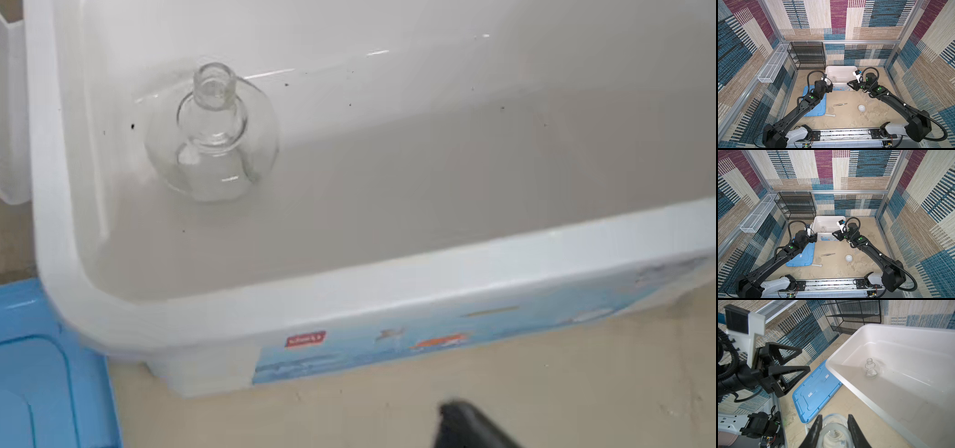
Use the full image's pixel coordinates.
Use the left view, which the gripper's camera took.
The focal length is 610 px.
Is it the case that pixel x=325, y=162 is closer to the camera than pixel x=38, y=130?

No

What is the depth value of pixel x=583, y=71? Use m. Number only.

0.431

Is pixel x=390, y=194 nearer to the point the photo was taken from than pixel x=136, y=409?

No

